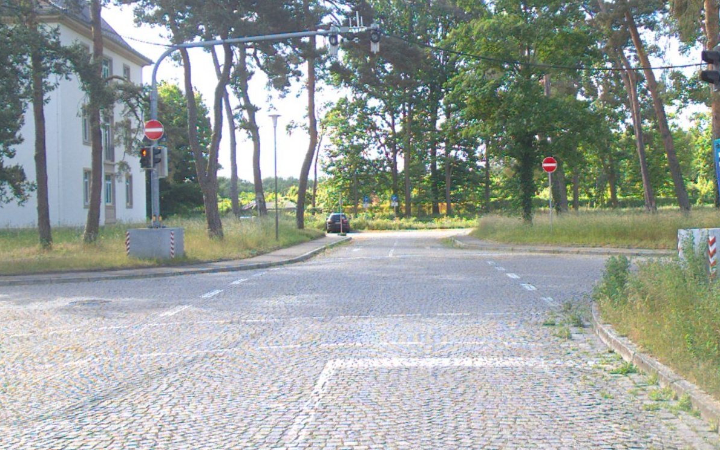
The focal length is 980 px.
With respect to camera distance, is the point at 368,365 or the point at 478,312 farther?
the point at 478,312

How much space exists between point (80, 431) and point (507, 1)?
39704mm

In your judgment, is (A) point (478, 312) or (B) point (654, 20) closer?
(A) point (478, 312)

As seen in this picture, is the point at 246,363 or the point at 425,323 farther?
the point at 425,323

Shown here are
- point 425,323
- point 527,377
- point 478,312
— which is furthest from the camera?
point 478,312

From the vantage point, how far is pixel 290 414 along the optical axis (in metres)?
7.53

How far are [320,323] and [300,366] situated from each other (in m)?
3.73

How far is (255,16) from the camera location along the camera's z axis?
3511 cm

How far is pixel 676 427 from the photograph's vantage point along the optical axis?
6.95 metres

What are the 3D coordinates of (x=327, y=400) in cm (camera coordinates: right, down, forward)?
(-26, 135, 797)

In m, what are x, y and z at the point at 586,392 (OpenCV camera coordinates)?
(1.94, 1.36, 8.25)

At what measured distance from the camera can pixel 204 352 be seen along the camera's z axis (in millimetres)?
11143

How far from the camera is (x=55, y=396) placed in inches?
363

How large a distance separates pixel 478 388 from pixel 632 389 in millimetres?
1376

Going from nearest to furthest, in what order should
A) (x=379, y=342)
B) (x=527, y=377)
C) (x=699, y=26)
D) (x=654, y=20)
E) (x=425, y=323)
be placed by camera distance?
(x=527, y=377), (x=379, y=342), (x=425, y=323), (x=699, y=26), (x=654, y=20)

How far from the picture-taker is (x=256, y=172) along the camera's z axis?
66.3 metres

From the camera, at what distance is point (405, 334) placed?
11.9 meters

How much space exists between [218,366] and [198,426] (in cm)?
266

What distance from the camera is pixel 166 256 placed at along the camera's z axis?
30.2m

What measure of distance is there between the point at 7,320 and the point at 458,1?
30618 millimetres

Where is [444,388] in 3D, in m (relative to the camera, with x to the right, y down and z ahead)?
(0.72, 1.34, 8.36)

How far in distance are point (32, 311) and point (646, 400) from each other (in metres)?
12.4

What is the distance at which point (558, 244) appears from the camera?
122 ft
